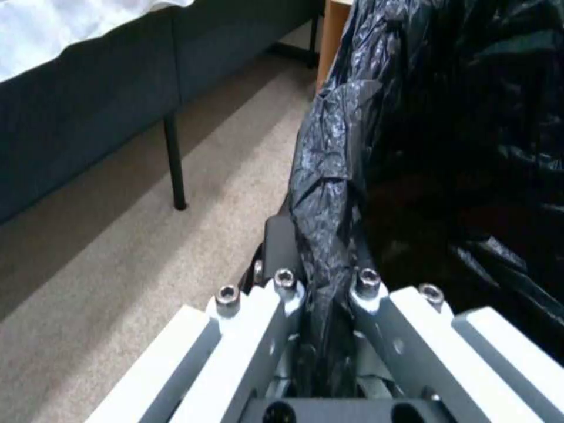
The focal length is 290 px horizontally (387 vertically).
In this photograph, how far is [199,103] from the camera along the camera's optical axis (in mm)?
1020

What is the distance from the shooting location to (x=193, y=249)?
0.59 metres

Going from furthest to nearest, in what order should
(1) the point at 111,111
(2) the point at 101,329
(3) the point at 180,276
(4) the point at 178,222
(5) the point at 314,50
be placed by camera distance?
(5) the point at 314,50 > (4) the point at 178,222 > (3) the point at 180,276 > (2) the point at 101,329 > (1) the point at 111,111

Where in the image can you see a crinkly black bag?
(423,129)

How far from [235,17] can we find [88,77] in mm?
369

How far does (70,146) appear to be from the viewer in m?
0.37

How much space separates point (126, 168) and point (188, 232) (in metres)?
0.27

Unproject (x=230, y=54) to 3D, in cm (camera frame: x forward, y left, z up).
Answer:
(66.9, 11.8, 27.1)

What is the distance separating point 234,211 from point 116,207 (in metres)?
0.27

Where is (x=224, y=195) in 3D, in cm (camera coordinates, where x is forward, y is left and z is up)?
(71.4, 14.0, 2.7)

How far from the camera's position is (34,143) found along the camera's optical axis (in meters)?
0.33

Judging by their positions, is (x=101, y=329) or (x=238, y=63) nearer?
(x=101, y=329)

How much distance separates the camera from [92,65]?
0.36 metres

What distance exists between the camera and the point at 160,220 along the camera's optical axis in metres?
0.64

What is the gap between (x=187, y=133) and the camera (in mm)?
886

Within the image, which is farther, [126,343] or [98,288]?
[98,288]

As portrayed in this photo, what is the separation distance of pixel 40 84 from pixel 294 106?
0.85 metres

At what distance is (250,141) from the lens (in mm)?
889
